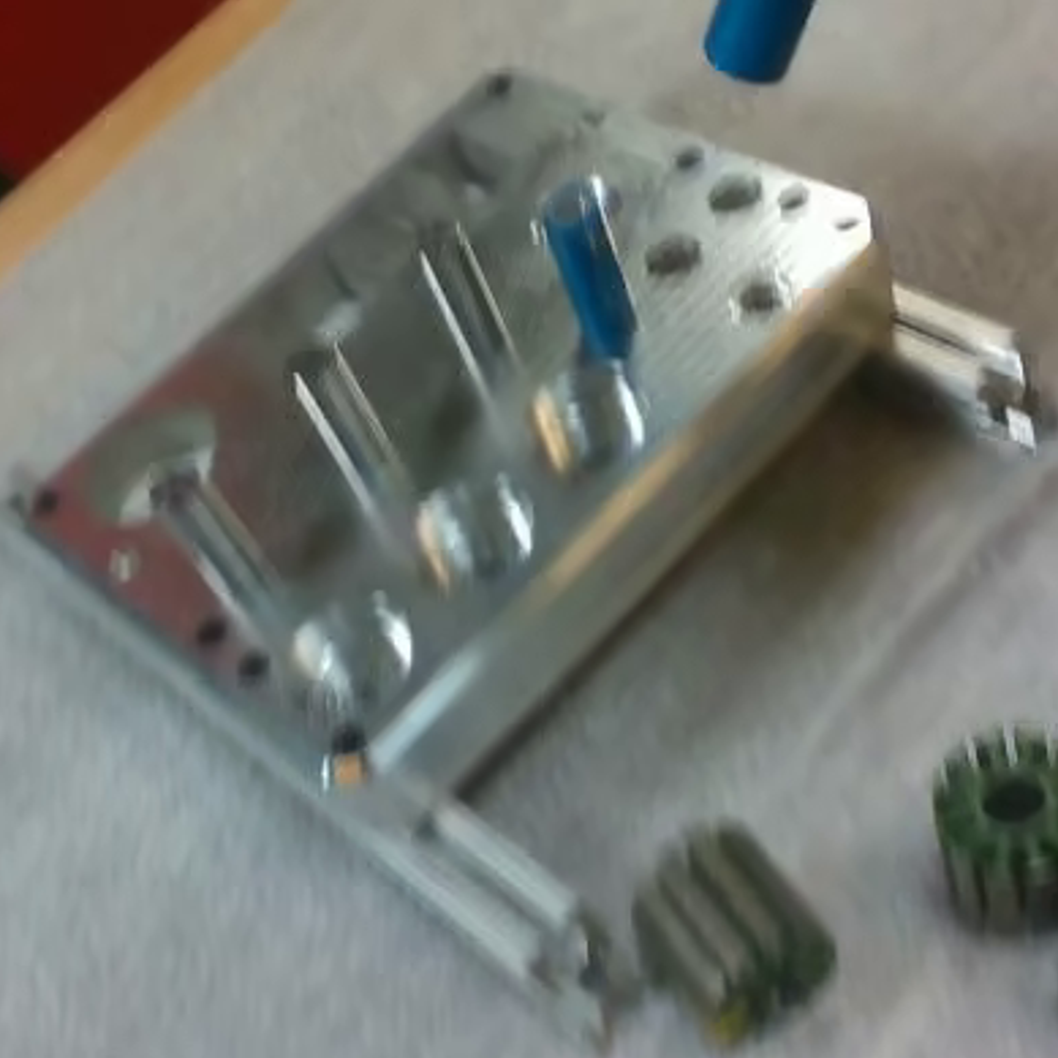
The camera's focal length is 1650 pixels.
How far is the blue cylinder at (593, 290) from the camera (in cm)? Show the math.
Actual span ≈ 5.4 cm
Endpoints: (570, 183), (608, 358)
Span in pixels = √((608 − 570)² + (358 − 183)²) = 179 px
Distance from the camera = focal length × actual span / span in pixels = 1650 × 5.4 / 179 = 49.8 cm
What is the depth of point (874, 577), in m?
0.511
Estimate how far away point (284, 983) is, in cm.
49.0
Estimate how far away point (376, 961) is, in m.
0.485
